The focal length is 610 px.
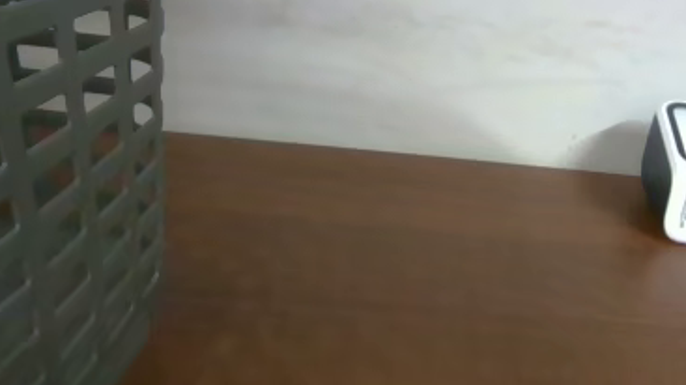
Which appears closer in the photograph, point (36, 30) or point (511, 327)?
point (36, 30)

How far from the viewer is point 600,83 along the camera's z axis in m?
0.569

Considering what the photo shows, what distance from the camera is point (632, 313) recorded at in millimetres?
399

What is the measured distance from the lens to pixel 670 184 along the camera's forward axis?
18.47 inches

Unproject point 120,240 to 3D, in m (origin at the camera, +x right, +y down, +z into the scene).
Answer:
(-0.103, 0.023, 0.297)

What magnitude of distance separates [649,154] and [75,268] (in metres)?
0.486

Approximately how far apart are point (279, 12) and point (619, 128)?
1.150 ft

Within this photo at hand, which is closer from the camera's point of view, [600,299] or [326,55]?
[600,299]

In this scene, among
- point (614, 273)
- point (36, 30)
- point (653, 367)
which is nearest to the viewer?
point (36, 30)

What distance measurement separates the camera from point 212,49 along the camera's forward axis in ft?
2.030

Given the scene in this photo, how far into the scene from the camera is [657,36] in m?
0.542

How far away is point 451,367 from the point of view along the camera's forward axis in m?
0.351

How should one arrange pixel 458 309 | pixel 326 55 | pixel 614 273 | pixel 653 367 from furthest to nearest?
pixel 326 55 → pixel 614 273 → pixel 458 309 → pixel 653 367

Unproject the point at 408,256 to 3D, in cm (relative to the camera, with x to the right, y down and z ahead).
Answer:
(5.0, 4.9, 45.7)

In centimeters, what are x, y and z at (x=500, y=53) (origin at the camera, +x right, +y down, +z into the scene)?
(15.0, -13.3, 57.4)

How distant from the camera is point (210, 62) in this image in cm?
62.6

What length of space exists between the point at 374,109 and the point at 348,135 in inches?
1.57

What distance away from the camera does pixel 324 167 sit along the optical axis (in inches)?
23.33

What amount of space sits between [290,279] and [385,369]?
108mm

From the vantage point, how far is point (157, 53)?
0.297m

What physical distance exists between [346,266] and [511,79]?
0.883 feet

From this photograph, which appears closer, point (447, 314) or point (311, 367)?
point (311, 367)

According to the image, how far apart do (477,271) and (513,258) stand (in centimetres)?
3.7
